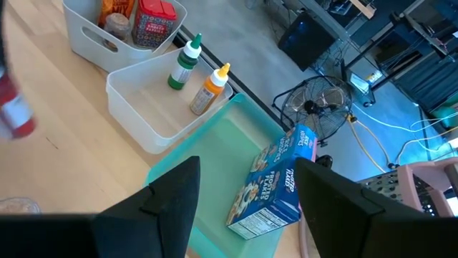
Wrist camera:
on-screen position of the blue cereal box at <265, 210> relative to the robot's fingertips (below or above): below
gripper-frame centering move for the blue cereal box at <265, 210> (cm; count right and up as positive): 3, -14
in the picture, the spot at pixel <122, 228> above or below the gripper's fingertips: below
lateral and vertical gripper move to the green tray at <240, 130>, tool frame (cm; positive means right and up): 1, -12
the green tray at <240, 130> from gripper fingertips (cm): 37
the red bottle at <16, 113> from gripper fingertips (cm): 23
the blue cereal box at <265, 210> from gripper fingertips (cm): 20
